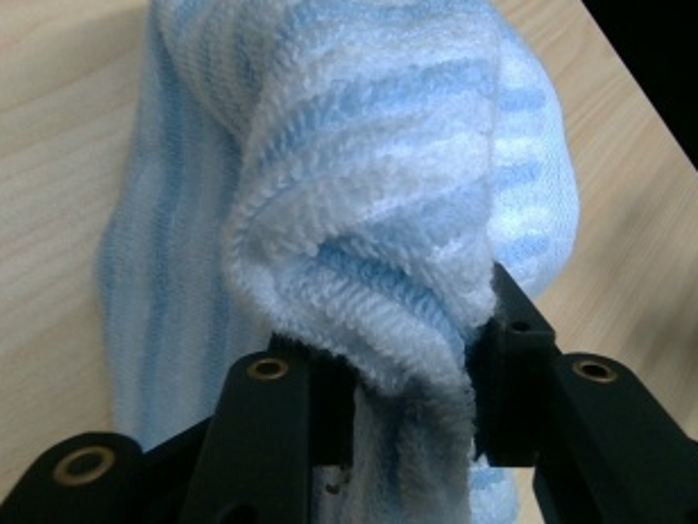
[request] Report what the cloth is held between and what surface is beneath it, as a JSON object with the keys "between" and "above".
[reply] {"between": "gripper jaws", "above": "wooden surface"}
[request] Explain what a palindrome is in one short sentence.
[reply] A palindrome is a word or phrase that reads the same forwards and backwards.
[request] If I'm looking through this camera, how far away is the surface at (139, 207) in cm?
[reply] 15.0 cm
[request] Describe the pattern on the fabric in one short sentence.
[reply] The fabric has blue and white stripes.
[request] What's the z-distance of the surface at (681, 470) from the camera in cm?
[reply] 5.2 cm
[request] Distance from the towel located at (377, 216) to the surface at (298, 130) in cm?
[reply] 2.0 cm
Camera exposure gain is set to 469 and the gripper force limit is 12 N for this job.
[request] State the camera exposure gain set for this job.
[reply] The exposure gain is 469.
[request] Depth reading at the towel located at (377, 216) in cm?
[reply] 7.5 cm
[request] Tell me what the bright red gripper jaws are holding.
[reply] The jaws are black, not red; they're holding a cloth.
